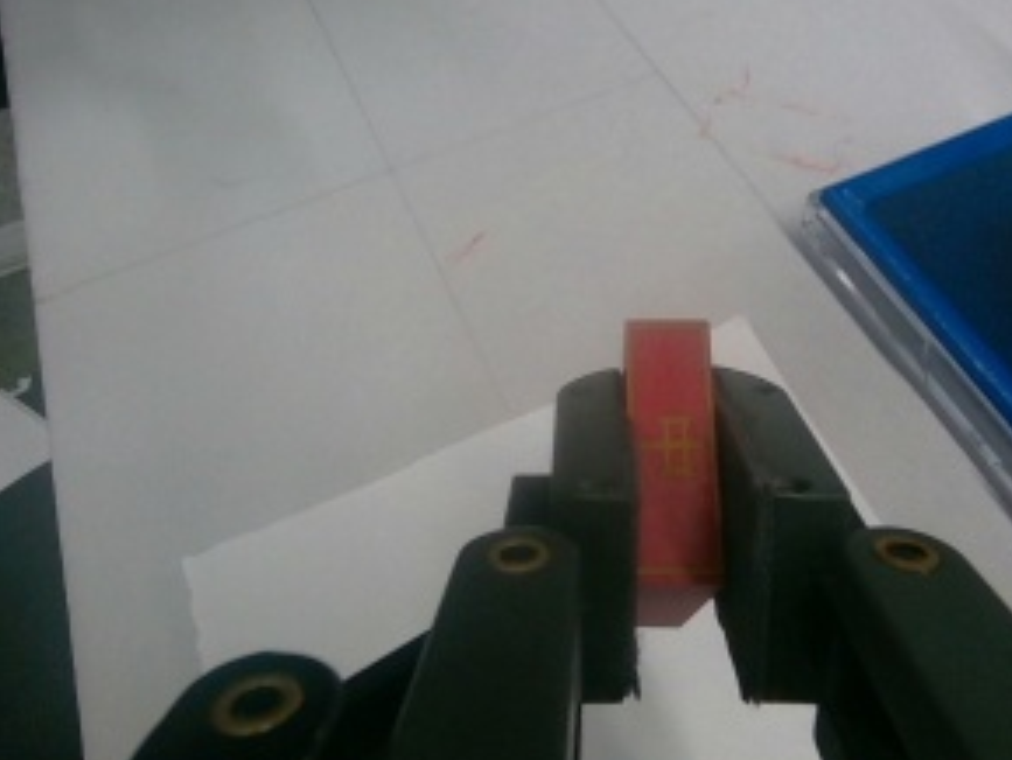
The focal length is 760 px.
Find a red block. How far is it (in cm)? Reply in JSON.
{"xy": [667, 344], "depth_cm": 10.3}
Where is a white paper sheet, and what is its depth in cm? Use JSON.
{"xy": [323, 586], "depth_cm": 16.9}
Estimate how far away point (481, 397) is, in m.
0.192
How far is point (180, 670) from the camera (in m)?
0.162
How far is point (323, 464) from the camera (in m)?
0.185
